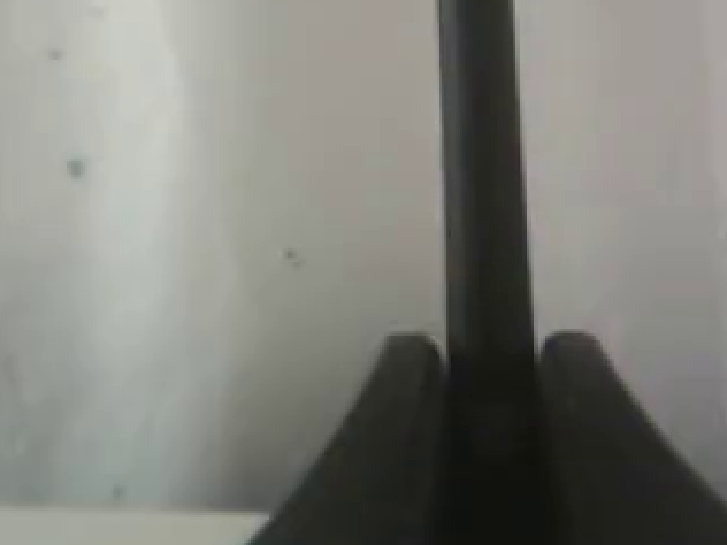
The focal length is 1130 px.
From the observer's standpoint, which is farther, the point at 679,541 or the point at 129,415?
the point at 129,415

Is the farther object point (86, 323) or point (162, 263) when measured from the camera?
point (86, 323)

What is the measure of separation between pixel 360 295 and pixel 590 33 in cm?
19.1

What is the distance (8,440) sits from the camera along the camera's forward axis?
736 millimetres

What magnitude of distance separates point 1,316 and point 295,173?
217 mm

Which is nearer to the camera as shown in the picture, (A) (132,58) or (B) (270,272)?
(A) (132,58)

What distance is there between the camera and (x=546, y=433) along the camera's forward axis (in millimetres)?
102

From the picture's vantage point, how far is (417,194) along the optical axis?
0.553 metres

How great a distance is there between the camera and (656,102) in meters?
0.497

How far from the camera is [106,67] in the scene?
558mm

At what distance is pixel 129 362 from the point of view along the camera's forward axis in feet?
2.178

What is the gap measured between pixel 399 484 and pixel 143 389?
59.7 cm

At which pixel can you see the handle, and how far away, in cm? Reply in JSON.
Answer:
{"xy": [477, 123], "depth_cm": 12.3}

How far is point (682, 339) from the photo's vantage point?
1.883 feet

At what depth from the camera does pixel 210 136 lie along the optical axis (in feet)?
1.844

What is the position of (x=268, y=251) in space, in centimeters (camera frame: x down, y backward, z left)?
(-1.1, -59.3, 4.9)

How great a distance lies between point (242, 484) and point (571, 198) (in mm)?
283

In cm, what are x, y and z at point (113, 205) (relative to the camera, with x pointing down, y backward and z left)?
(-3.6, -60.5, 12.9)
